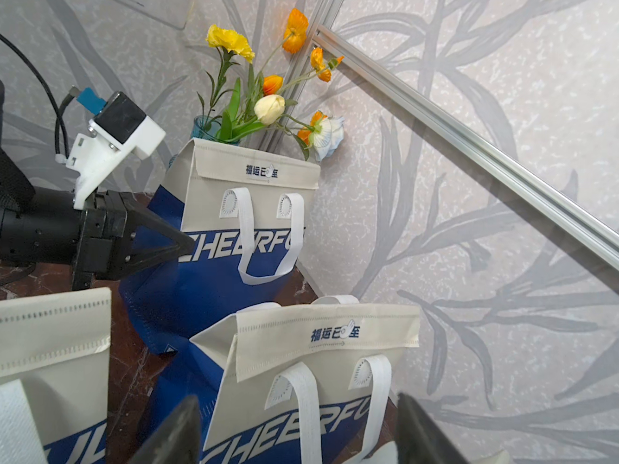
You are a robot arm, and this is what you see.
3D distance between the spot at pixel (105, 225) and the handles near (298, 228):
229 mm
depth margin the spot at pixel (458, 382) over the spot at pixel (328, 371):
275 mm
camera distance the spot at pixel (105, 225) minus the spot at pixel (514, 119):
-227 mm
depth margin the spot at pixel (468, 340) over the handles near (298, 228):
107 mm
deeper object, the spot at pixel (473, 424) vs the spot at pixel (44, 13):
the spot at pixel (473, 424)
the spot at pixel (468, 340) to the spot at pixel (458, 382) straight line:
71 mm
